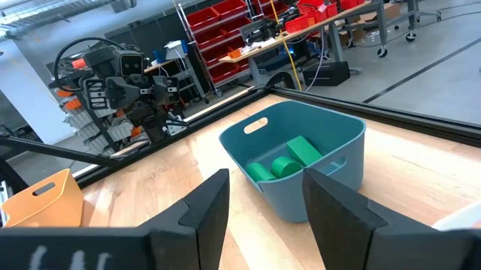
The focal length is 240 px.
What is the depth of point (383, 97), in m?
2.199
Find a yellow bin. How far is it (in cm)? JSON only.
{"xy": [50, 209], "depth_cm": 41.1}
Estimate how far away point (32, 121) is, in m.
4.598
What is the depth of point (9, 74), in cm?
432.1
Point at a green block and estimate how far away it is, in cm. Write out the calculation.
Position in the image: (303, 152)
Endpoints: (295, 159), (310, 144)
Size in the image = sqrt((310 - 295)**2 + (159 - 144)**2) = 21 px
Actual size ~ 3.4 cm
Depth = focal length * actual size / size in the image = 240 * 3.4 / 21 = 38.9 cm
